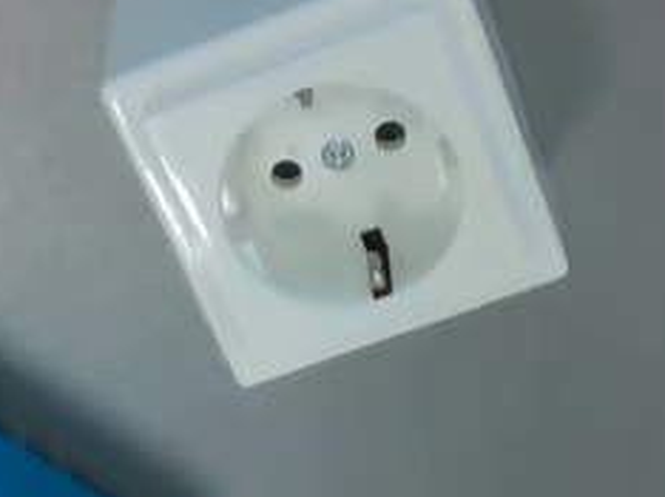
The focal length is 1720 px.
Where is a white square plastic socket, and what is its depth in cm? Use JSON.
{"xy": [308, 86], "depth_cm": 26.7}
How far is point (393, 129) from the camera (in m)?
0.291
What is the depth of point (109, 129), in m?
0.324
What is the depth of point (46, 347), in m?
0.347
